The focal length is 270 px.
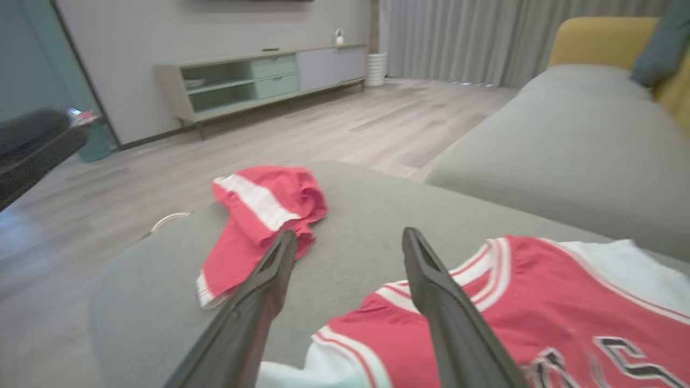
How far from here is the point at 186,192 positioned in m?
1.305

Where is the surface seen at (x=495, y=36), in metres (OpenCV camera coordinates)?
(1.704, -2.044, 2.946)

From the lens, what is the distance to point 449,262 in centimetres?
29.8

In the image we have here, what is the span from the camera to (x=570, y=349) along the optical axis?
188mm

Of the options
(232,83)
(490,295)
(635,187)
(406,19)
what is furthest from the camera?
(406,19)

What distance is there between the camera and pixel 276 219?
1.155ft

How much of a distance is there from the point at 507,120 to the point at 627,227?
48.7 cm

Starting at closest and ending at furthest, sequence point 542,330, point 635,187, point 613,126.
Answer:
point 542,330, point 635,187, point 613,126

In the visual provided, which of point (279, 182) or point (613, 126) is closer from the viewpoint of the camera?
point (279, 182)

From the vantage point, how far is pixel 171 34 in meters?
1.825

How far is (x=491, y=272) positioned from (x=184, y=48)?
2.486 metres

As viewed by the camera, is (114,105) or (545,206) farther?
(114,105)

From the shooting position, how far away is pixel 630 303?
0.218 meters

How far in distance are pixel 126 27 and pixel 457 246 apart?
237.2cm

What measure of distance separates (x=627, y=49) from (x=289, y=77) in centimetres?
256.5

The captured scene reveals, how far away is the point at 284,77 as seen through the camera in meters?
2.273

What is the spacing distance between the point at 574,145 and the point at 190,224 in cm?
82.1

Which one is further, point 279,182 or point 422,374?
point 279,182

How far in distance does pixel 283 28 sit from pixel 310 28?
1.211 ft

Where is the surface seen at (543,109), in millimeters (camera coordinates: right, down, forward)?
(668, -359, 877)

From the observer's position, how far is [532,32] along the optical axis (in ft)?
8.959

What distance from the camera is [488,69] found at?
3129mm

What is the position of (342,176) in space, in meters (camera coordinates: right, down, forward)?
(-0.006, -0.077, 0.520)
